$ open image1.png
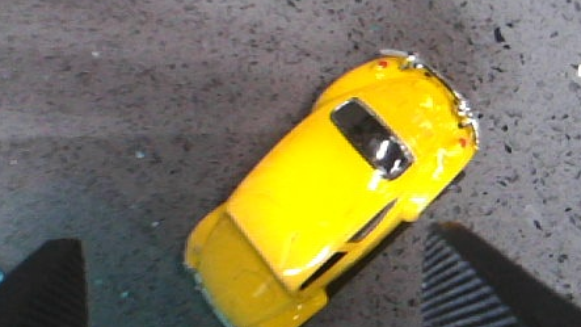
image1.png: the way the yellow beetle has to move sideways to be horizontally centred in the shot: left.
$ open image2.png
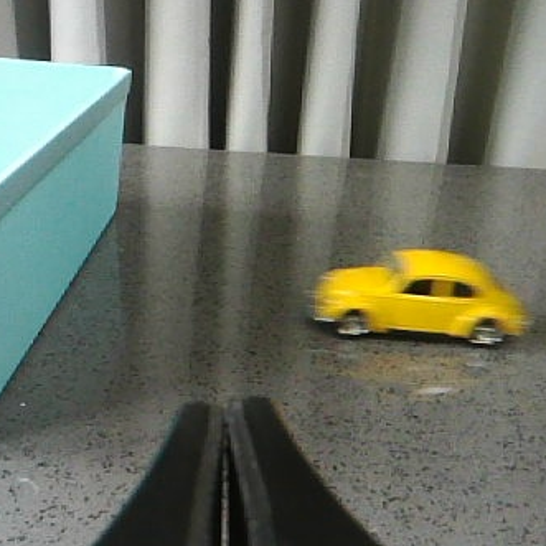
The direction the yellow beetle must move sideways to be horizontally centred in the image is left.
